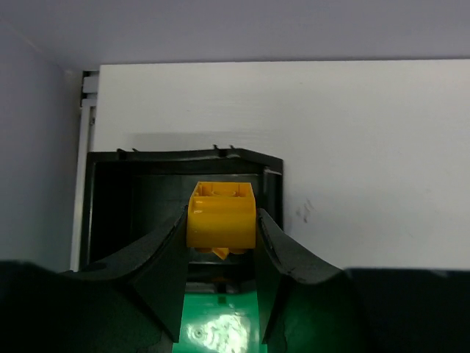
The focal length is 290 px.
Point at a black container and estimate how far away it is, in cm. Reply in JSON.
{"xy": [109, 191], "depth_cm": 27.7}
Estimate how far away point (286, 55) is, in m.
0.326
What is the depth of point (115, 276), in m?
0.060
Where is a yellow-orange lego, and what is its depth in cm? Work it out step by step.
Pixel: (219, 209)
Endpoints: (187, 220), (255, 220)
Size in the image = 255 − 187 = 68 px
Actual size ≈ 3.0 cm
Depth = focal length × actual size ÷ size in the image = 290 × 3.0 ÷ 68 = 12.8 cm
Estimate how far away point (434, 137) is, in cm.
30.9
